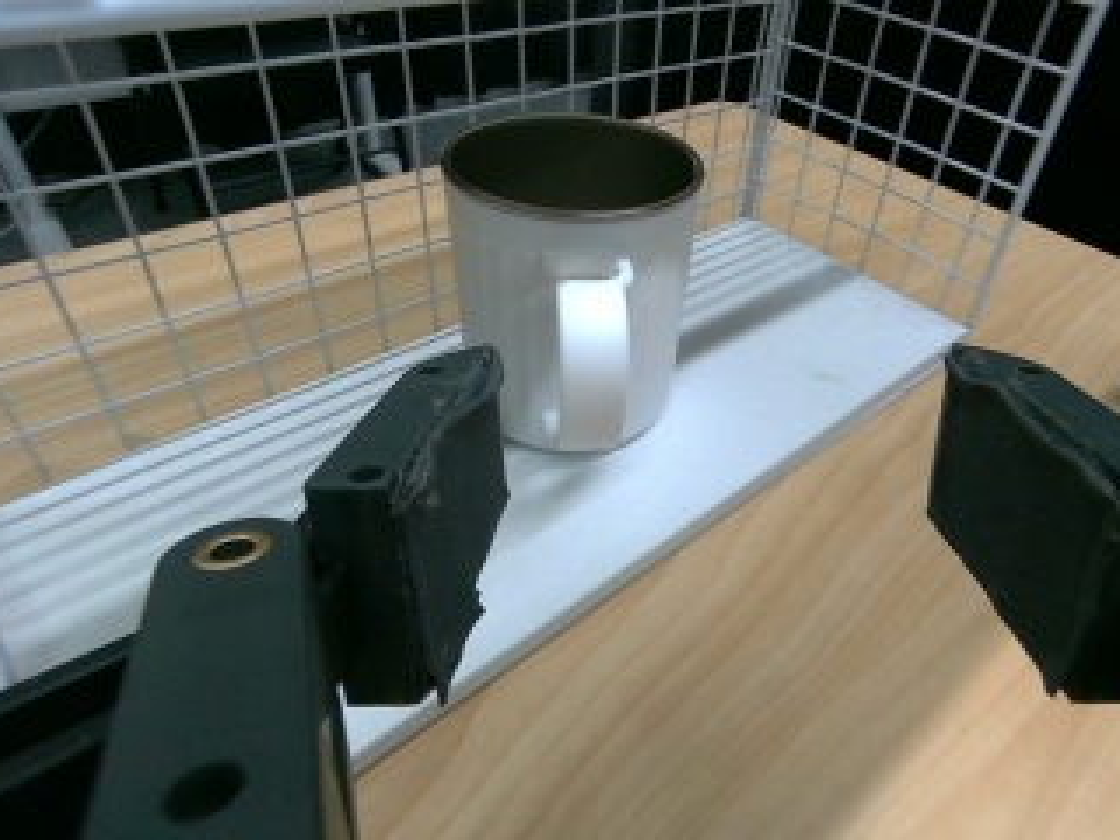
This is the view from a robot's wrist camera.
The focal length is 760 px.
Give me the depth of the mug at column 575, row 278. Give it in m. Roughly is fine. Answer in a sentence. It's about 0.22 meters away.
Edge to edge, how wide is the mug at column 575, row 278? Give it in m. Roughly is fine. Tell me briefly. 0.08 meters or so.
